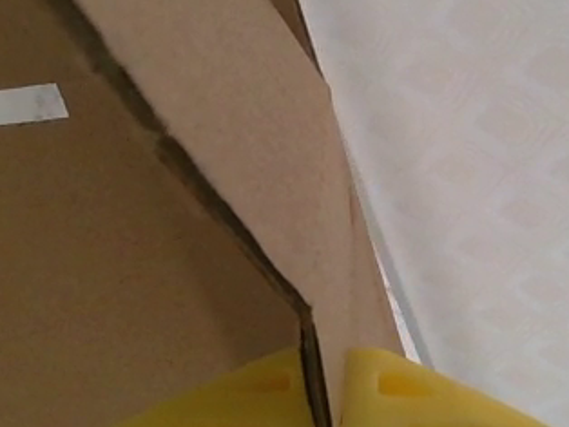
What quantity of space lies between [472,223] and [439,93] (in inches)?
3.74

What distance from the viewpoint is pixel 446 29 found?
35.4 cm

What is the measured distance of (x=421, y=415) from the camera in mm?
74

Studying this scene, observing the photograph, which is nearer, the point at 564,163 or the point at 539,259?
the point at 564,163

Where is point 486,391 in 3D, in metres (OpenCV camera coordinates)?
(0.157, 0.138, 0.549)

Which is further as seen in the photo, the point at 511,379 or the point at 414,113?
the point at 511,379

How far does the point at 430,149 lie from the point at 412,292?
0.133 meters

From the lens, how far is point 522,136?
0.374m

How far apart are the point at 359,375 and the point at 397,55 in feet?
1.050

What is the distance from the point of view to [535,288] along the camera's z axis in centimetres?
44.6

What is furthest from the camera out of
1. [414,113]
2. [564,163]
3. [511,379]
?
[511,379]

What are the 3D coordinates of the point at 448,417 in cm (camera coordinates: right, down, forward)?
(1.7, 2.1, 7.3)

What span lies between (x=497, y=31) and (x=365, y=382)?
29.7cm

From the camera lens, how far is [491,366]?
52.5 cm

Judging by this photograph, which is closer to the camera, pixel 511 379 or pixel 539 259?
pixel 539 259

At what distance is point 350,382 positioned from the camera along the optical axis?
8.2cm

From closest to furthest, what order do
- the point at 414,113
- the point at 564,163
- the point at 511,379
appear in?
the point at 564,163, the point at 414,113, the point at 511,379

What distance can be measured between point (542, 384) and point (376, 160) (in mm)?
213

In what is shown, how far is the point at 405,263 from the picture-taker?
0.491 meters

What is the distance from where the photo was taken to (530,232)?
0.418m

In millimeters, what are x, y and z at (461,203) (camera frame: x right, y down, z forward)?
(109, -6, 431)

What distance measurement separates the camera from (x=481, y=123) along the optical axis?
383 millimetres

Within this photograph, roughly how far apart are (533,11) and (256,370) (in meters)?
0.291
